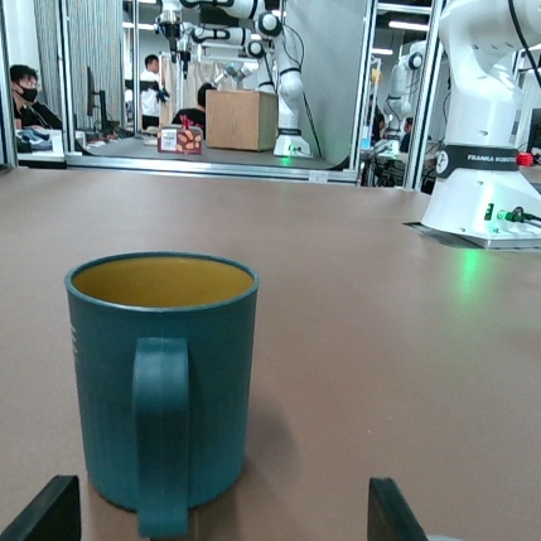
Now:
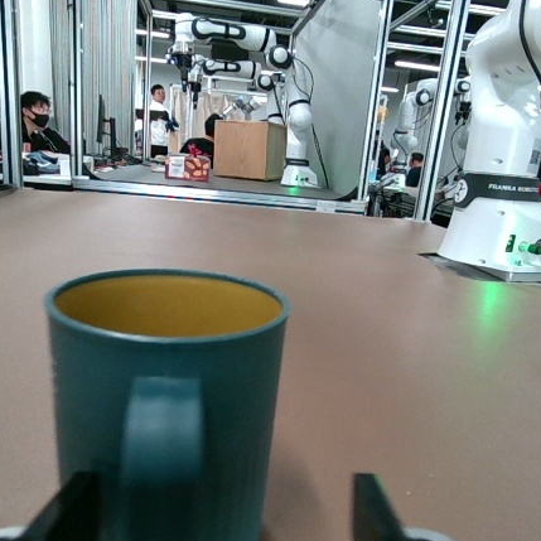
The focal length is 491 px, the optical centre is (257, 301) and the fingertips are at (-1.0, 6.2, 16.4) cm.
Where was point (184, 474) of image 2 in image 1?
[176, 411]
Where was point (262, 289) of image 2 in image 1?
[239, 266]
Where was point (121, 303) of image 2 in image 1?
[125, 281]
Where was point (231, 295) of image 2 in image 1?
[213, 272]
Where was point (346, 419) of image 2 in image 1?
[321, 374]
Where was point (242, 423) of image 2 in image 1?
[222, 370]
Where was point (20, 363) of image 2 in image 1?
[36, 336]
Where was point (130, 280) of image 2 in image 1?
[132, 262]
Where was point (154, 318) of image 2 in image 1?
[151, 292]
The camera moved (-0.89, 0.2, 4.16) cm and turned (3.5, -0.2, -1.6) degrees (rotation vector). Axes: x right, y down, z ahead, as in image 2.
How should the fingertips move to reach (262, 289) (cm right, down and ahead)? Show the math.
Same point in image 1: (239, 266)
Lens distortion: small
With the camera's turn undone = (239, 266) rotated by (-3.5, 0.2, 1.6) degrees = (241, 296)
Disparity in x = 241 - 262 = -21 px
Pixels from centre = 241 - 257 = -16 px
Depth = (focal length · move right - pixels from centre · move ahead) / disparity = (491 · (-0.89) - (-16) · 4.16) / (-21) = (-436.99 - (-66.56)) / (-21) = -370.43 / (-21) = 17.6 cm
Right of the camera = (x - centre x) · depth / focal length = (262 - 257) · 17.6 / 491 = 0.2 cm
Down from the camera = (y - centre y) · depth / focal length = (289 - 301) · 17.6 / 491 = -0.4 cm
From the fingertips = (right, down, depth) - fingertips = (0.2, -0.4, 17.6) - (-1.0, 6.2, 16.4) = (1.2, -6.6, 1.2) cm
Would the fingertips close on that exact spot? no
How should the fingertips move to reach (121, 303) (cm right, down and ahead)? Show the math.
Same point in image 1: (125, 281)
Lens distortion: small
With the camera's turn undone = (125, 281) rotated by (-3.5, 0.2, 1.6) degrees = (127, 307)
Disparity in x = 127 - 121 = 6 px, too small to triangulate
Depth ≈ 18.8 cm
Right of the camera = (x - centre x) · depth / focal length = (121 - 257) · 18.8 / 491 = -5.2 cm
Down from the camera = (y - centre y) · depth / focal length = (303 - 301) · 18.8 / 491 = 0.1 cm
From the fingertips = (right, down, depth) - fingertips = (-5.2, 0.1, 18.8) - (-1.0, 6.2, 16.4) = (-4.2, -6.1, 2.4) cm
Would the fingertips close on that exact spot? no
